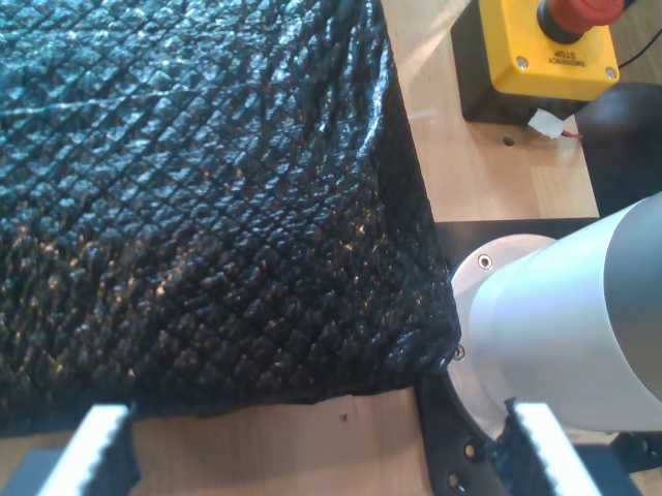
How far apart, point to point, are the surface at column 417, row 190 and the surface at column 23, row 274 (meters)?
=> Straight line: 0.150m.
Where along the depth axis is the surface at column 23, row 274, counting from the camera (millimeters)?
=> It's 199mm away.
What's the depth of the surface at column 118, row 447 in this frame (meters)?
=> The camera is 0.117m from the surface at column 118, row 447.
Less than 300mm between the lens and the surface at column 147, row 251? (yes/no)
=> Yes.
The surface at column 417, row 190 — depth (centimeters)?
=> 26.2cm from the camera.
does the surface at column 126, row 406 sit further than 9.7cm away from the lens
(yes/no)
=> Yes.
